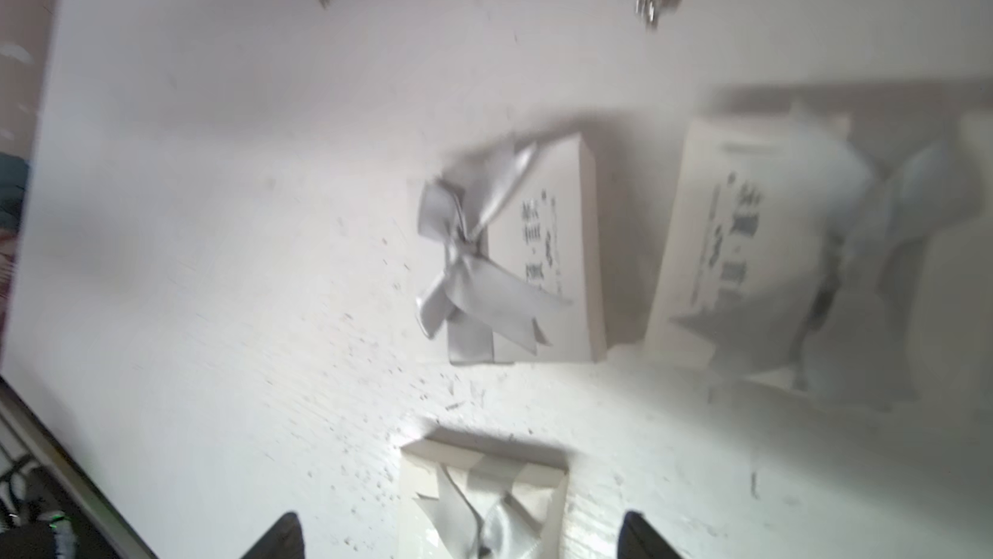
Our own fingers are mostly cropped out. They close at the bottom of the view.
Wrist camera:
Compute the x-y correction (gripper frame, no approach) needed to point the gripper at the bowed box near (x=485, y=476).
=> 0.4 inches to the right; 1.9 inches down
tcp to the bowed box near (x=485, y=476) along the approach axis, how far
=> 2.3 inches
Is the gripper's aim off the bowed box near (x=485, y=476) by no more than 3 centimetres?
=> no
